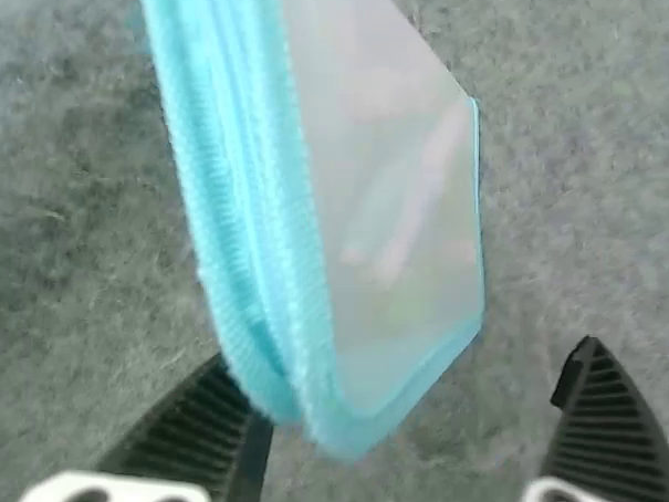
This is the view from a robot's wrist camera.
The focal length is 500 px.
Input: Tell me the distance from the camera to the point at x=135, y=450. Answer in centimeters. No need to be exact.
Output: The picture puts the point at x=135, y=450 at a depth of 8 cm.
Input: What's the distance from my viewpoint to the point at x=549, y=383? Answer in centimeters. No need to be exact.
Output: In this image, the depth of the point at x=549, y=383 is roughly 28 cm.
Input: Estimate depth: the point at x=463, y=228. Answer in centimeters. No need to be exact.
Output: The distance between the camera and the point at x=463, y=228 comes out to 26 cm.
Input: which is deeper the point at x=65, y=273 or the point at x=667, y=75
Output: Between the point at x=65, y=273 and the point at x=667, y=75, the greater distance from the camera belongs to the point at x=667, y=75.
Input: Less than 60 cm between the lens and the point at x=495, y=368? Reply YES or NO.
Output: YES
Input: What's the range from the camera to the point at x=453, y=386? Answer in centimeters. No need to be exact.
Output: The point at x=453, y=386 has a depth from the camera of 27 cm.
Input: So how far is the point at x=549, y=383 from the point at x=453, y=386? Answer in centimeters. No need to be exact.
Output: A string stretched from the point at x=549, y=383 to the point at x=453, y=386 would measure 6 cm.
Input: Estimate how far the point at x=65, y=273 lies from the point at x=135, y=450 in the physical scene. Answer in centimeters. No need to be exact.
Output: The distance separating the point at x=135, y=450 and the point at x=65, y=273 is roughly 18 cm.
